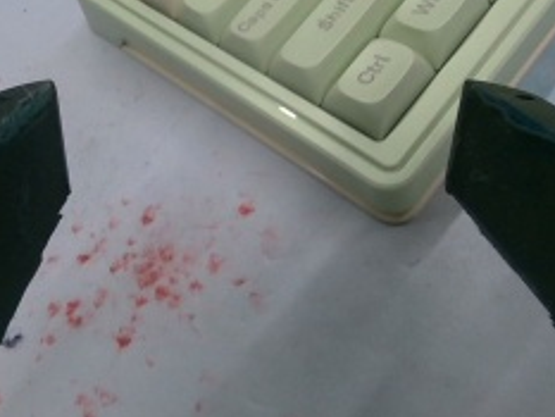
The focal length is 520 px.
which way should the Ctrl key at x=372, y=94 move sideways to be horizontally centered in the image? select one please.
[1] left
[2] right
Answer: 1
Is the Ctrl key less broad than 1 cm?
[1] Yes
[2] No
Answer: 2
